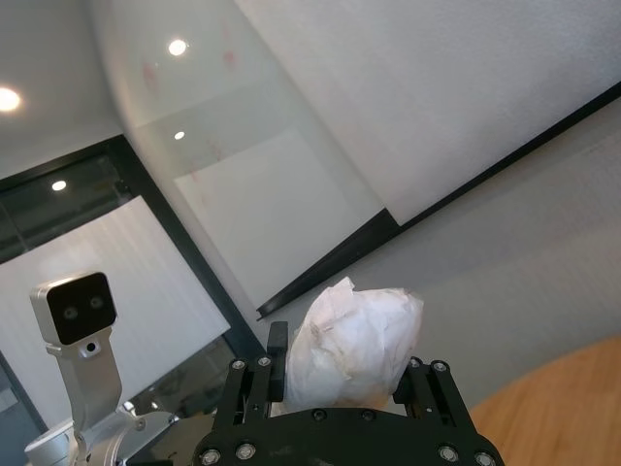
Prompt: What distance separates the spot at x=191, y=366 from the spot at x=505, y=159 (feet)?
Response: Between the spot at x=191, y=366 and the spot at x=505, y=159, the distance is 7.5 feet.

Prompt: What distance separates the spot at x=141, y=134 from the spot at x=119, y=116 (feet)?
Response: Between the spot at x=141, y=134 and the spot at x=119, y=116, the distance is 1.2 feet.

Prompt: What distance separates the spot at x=221, y=193 from the spot at x=74, y=68 (feet)?
Response: Between the spot at x=221, y=193 and the spot at x=74, y=68, the distance is 4.2 feet.

Prompt: Between the spot at x=74, y=68 and the spot at x=70, y=155, what's closest to the camera?
Response: Of the spot at x=74, y=68 and the spot at x=70, y=155, the lower depth value goes to the spot at x=74, y=68.

Prompt: Of the spot at x=505, y=159 and the spot at x=141, y=134, which lies nearer to the camera?
Response: Looking at the spot at x=505, y=159 and the spot at x=141, y=134, the camera sits closer to the spot at x=505, y=159.

Prompt: Range to the spot at x=119, y=116 (feet)?
Response: The scene depth at the spot at x=119, y=116 is 7.7 feet.

Prompt: What depth does the camera see the spot at x=191, y=366 at (feet)?
Response: Relative to the camera, the spot at x=191, y=366 sits at a depth of 7.6 feet.

